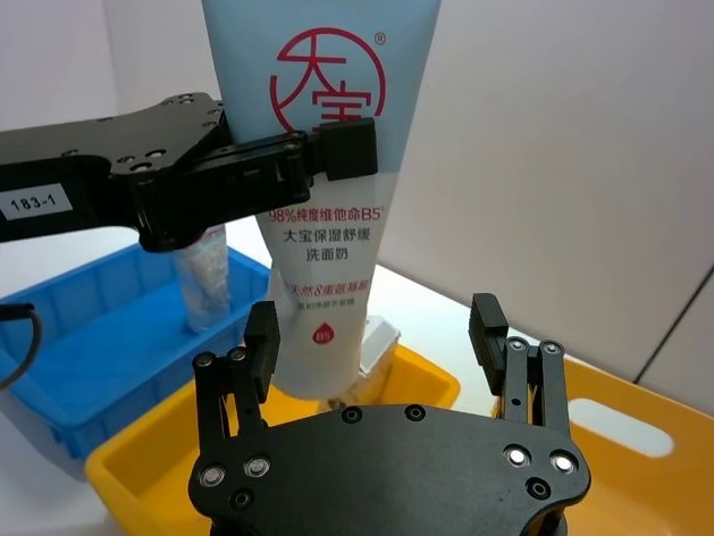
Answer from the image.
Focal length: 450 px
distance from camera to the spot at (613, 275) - 0.503 m.
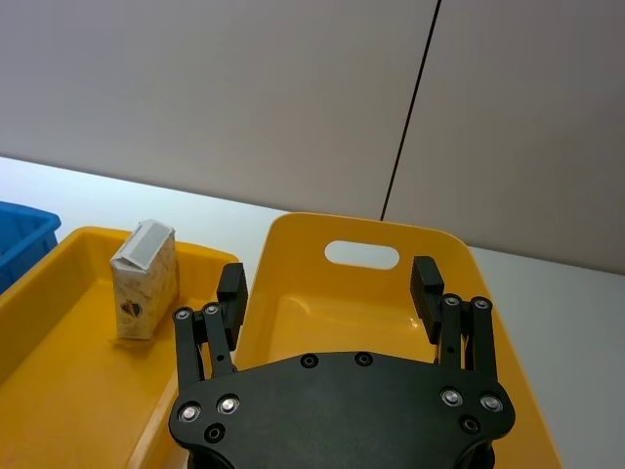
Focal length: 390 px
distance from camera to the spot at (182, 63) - 0.514 m.
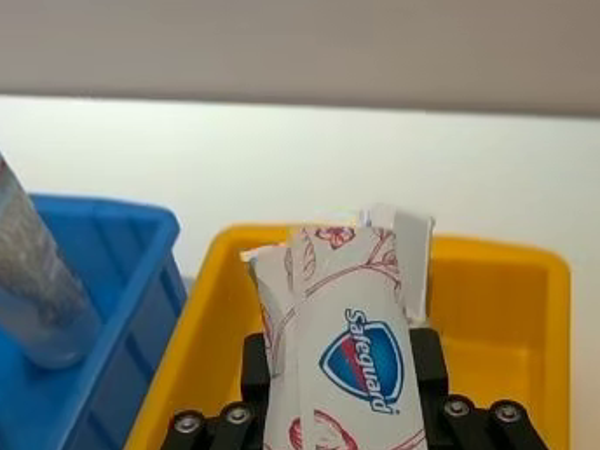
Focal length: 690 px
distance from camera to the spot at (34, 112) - 0.621 m.
